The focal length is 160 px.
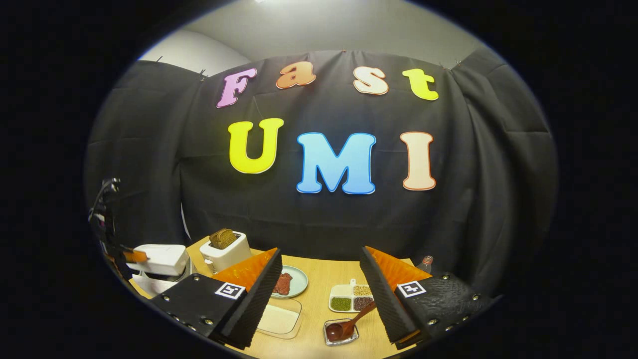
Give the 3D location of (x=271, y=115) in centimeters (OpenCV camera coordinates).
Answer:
(-23.9, -37.6, 70.3)

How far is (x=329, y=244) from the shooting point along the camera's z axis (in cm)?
71.2

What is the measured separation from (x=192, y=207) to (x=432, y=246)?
1.409 meters

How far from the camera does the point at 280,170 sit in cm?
71.7

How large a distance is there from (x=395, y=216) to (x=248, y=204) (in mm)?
714

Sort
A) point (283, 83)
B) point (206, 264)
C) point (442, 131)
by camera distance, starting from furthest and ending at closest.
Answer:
point (283, 83) > point (442, 131) > point (206, 264)

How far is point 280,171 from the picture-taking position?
28.24 inches

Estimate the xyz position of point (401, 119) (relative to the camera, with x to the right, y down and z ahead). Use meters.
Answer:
(0.390, -0.338, 0.636)

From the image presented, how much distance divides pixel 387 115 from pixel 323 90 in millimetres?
337

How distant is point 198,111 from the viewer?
68.2 centimetres

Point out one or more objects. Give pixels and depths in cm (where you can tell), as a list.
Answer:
- toaster (227,252): 44.3 cm
- wooden spoon (349,324)

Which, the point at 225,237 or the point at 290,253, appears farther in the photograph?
the point at 290,253

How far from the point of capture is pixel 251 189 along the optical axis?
0.739 m

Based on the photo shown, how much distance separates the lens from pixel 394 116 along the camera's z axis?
2.103ft

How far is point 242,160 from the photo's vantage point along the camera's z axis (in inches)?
28.54

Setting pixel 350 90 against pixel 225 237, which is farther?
pixel 350 90

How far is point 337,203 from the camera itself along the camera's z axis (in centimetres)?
69.6

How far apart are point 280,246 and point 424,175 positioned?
0.806 m
